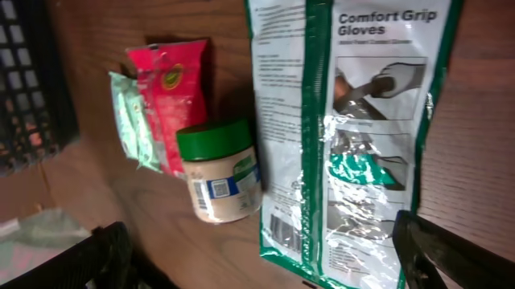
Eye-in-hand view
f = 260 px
**If a perception system reported the red snack pouch's side relative to the gripper in the camera view without error, which side would it report, left or right?
A) right
B) left**
B)

**If you pull the red snack pouch toward the centre of the photo, on which side of it are you, right or left?
A) left
B) right**
B)

**If you scatter-plot the objects' pixel coordinates on matplotlib's default y-up axes without inverting them, which of the red snack pouch or the jar is plotted lower?
A) the jar
B) the red snack pouch**
B)

